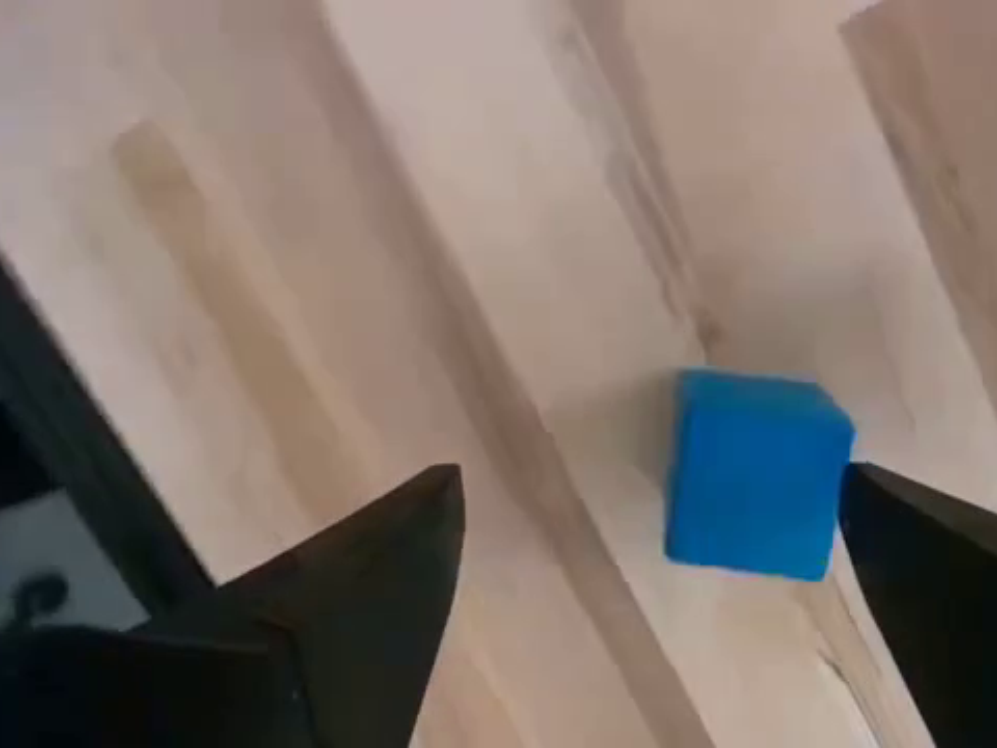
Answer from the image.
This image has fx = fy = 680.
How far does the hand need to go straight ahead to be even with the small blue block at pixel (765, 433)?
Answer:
1 cm
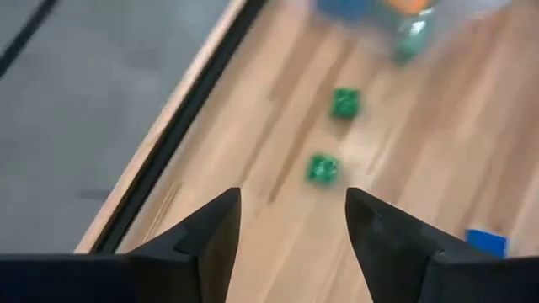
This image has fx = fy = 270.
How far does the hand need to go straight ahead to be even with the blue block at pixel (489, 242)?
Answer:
16 cm
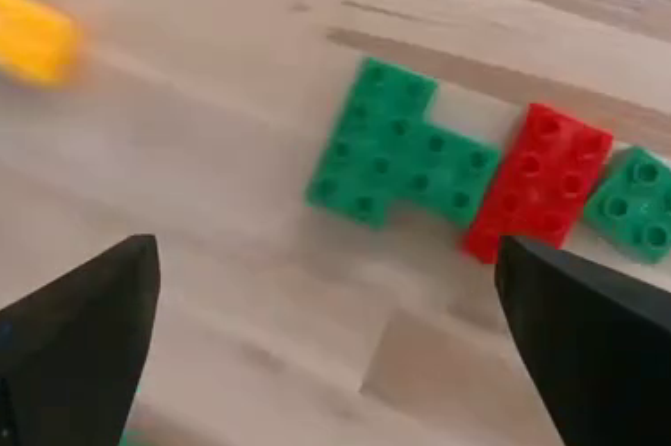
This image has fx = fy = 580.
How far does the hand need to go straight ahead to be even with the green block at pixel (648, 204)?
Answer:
10 cm
